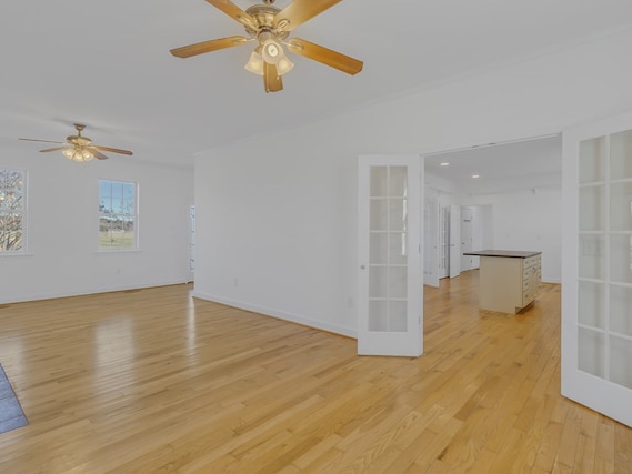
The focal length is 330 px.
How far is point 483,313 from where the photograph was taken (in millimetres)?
5259

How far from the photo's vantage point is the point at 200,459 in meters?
1.93

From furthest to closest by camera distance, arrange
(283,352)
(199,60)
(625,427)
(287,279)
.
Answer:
1. (287,279)
2. (283,352)
3. (199,60)
4. (625,427)

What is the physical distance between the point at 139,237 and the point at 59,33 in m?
5.79

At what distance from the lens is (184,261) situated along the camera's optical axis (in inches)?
336

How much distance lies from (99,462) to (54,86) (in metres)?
3.55

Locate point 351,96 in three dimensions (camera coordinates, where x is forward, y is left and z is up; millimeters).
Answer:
(3684, -393, 1555)

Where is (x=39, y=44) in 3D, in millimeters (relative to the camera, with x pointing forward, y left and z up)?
(2701, 2217, 1541)

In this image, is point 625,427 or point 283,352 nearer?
point 625,427

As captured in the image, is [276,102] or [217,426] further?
[276,102]

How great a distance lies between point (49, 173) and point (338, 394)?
22.8 ft

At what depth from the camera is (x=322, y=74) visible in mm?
3191

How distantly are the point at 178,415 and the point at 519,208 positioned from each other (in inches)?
370

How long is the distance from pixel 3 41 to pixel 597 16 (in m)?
4.40

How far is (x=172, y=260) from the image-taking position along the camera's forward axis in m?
8.31

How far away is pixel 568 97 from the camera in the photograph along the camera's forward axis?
2.64 metres

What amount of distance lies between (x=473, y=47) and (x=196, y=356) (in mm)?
3840

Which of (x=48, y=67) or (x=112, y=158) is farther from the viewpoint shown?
(x=112, y=158)

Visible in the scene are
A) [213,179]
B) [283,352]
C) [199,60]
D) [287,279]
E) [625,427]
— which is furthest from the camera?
[213,179]

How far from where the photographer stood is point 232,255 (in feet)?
19.2

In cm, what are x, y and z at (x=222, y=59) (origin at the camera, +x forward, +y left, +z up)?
(292, 81, 155)

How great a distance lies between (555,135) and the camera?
9.09 feet

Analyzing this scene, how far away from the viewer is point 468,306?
18.7 ft
